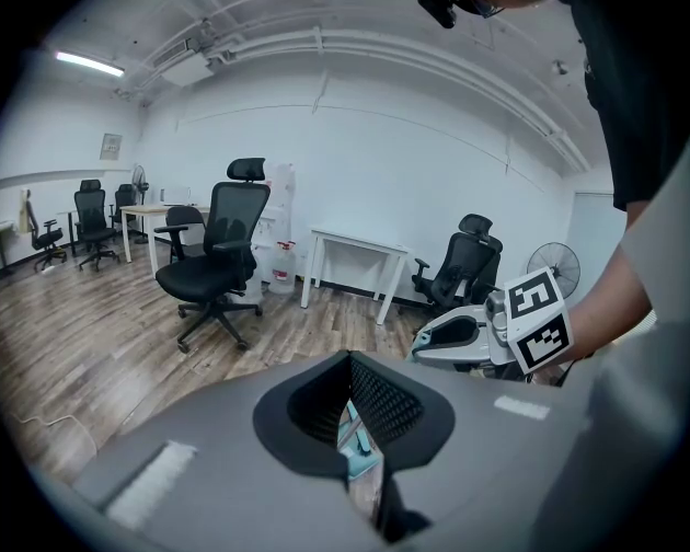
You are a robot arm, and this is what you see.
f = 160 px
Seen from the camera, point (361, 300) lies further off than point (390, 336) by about 1.7 ft.
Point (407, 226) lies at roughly 5.6 ft from the camera.
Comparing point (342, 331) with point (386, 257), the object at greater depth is point (386, 257).
